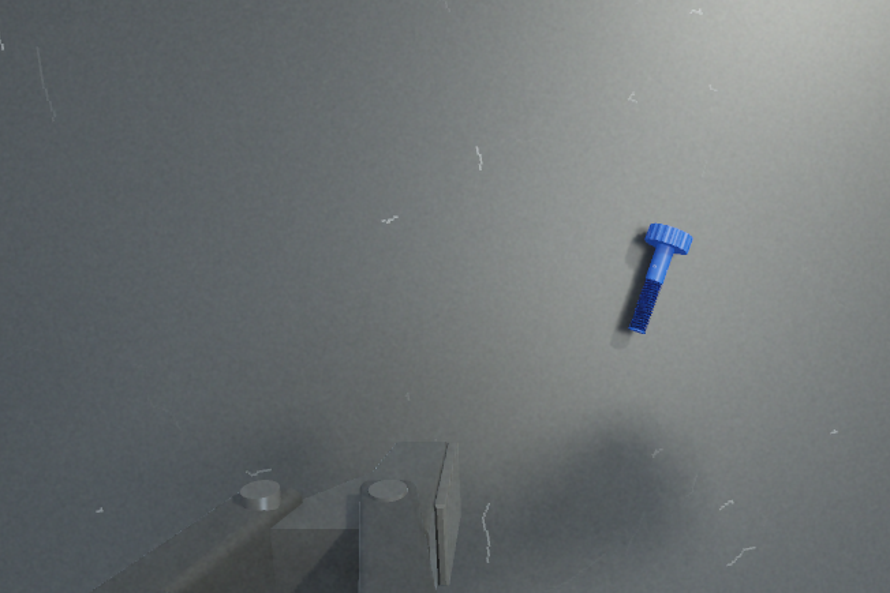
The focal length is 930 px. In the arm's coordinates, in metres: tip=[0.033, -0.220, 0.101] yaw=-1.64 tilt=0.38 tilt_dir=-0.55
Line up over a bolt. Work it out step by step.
Bolt: at (658, 269)
Spot straight below the gripper: (572, 426)
Error right in the picture ~ 0.017 m
Error up in the picture ~ 0.033 m
Picture right, in the arm's axes = (cos(yaw), sin(yaw)) = (cos(-1.64), sin(-1.64)) = (-0.069, -0.998)
Picture up, in the arm's axes = (-sin(yaw), cos(yaw)) = (0.998, -0.069)
Move = error right * picture right + error up * picture up = 0.017 * (-0.069, -0.998) + 0.033 * (0.998, -0.069) = (0.032, -0.019) m
New position = tip + move = (0.033, -0.220) + (0.032, -0.019) = (0.065, -0.239) m
Distance to move = sqrt(0.032**2 + (-0.019)**2) = 0.037 m
Already lined up (within 0.02 m)? 0.037 >= 0.02, so no
